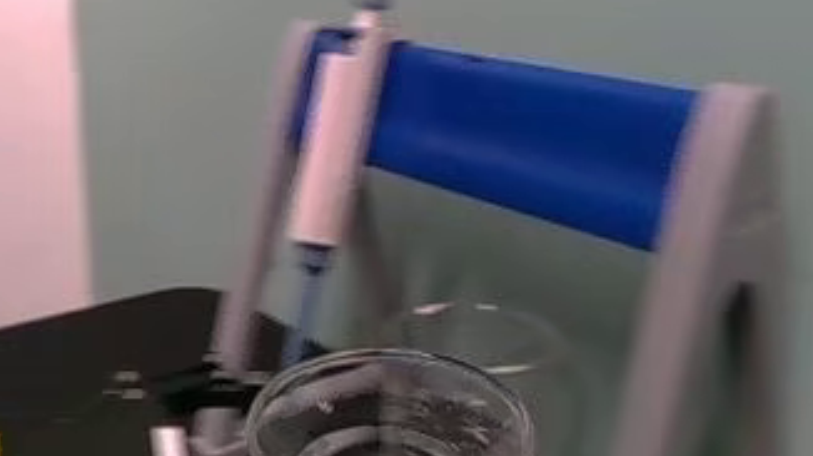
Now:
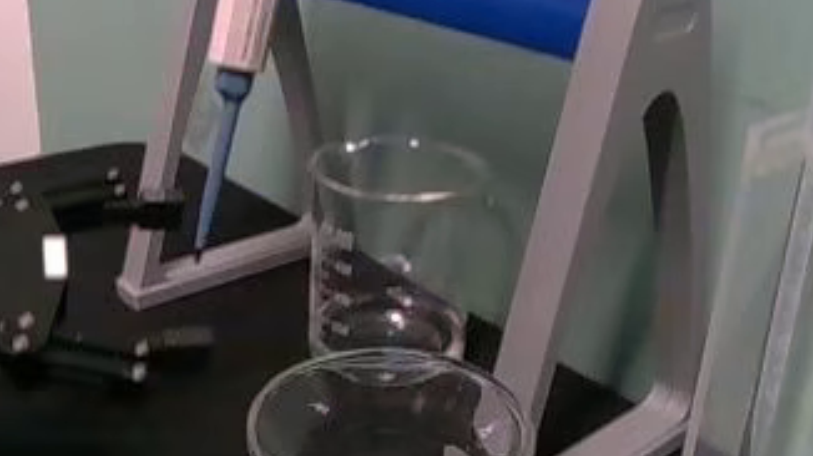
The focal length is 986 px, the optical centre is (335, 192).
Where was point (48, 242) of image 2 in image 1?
[157, 431]
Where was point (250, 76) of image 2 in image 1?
[329, 249]
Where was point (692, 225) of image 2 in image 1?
[768, 399]
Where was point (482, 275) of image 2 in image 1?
[549, 431]
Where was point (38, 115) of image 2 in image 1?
[88, 254]
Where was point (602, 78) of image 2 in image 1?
[686, 273]
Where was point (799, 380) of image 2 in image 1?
out of view
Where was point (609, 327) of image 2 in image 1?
out of view
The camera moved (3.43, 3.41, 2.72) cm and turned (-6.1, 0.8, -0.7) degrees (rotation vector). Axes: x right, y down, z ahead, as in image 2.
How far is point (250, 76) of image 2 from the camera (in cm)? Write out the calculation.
In image 1: (329, 249)
Lens distortion: small
Without the rotation = (329, 249) rotated by (6.1, -0.8, 0.7) degrees = (315, 144)
Shift in y = 144 - 76 = 68 px
Pixels from centre = 144 - 192 = -48 px
Depth = (focal length * move down - pixels from centre * move ahead) / shift = (986 * 3.41 - (-48) * 2.72) / 68 = (3362.26 - (-130.56)) / 68 = 3492.82 / 68 = 51.4 cm
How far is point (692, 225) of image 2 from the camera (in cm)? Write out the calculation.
In image 1: (768, 399)
Lens distortion: small
Without the rotation = (768, 399) rotated by (6.1, -0.8, 0.7) degrees = (743, 296)
Shift in y = 296 - 225 = 71 px
Pixels from centre = 296 - 192 = 104 px
Depth = (focal length * move down - pixels from centre * move ahead) / shift = (986 * 3.41 - 104 * 2.72) / 71 = (3362.26 - 282.88) / 71 = 3079.38 / 71 = 43.4 cm
